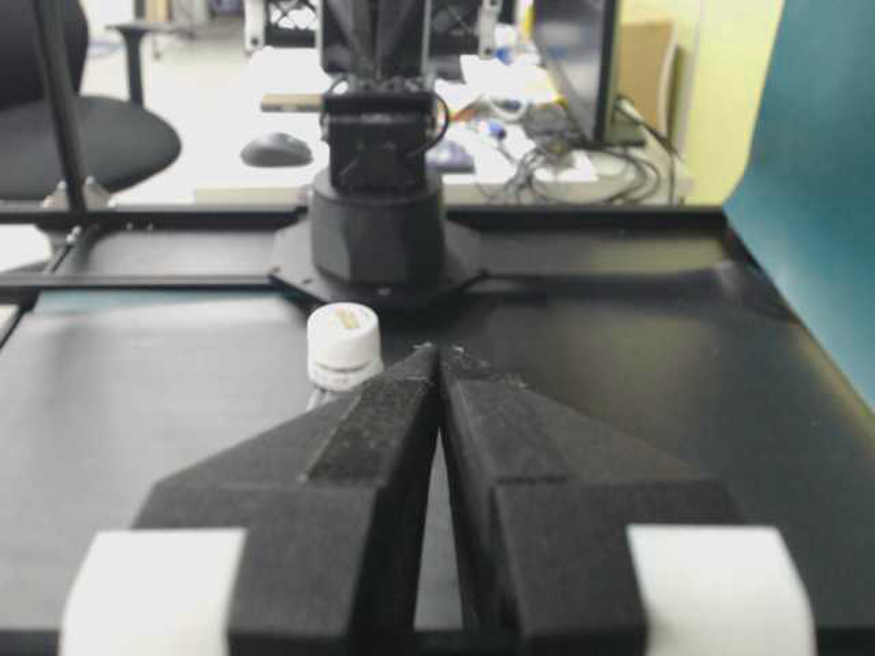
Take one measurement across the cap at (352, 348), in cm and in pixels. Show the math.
True span ≈ 3.1 cm
Edges: (306, 348), (380, 348)
Span in the image = 380 - 306 = 74 px
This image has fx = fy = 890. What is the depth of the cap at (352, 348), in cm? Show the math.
Distance = focal length * true span / span in the image = 890 * 3.1 / 74 = 37.3 cm
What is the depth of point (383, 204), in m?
0.75
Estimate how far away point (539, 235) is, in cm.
94.9
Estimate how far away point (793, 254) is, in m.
0.84
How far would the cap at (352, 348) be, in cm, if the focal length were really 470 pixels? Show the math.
Distance = focal length * true span / span in the image = 470 * 3.1 / 74 = 19.7 cm
